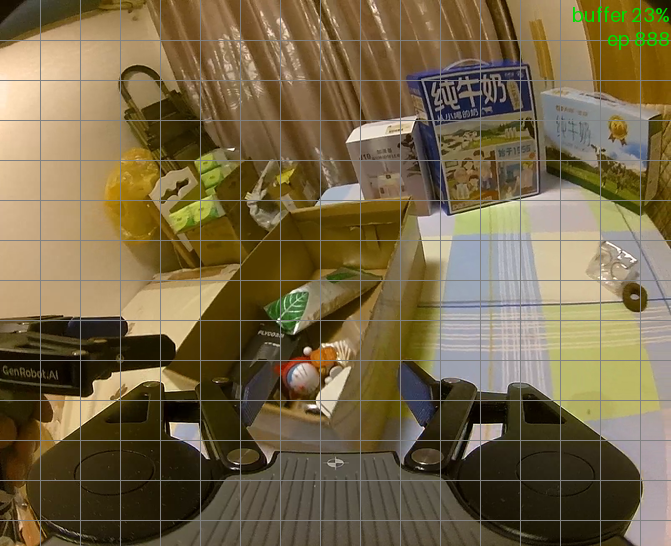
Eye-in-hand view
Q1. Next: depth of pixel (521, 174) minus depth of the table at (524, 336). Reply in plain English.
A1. Roughly 17.7cm farther from the camera.

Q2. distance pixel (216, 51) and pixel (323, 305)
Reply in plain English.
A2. 178.5cm

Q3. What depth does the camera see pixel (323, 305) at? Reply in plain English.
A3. I'd estimate 43.7cm.

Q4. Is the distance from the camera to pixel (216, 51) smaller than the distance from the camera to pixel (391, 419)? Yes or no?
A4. No.

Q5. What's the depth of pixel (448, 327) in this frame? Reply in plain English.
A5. Its depth is about 39.8cm.

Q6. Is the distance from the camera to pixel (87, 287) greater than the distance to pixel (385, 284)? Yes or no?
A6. Yes.

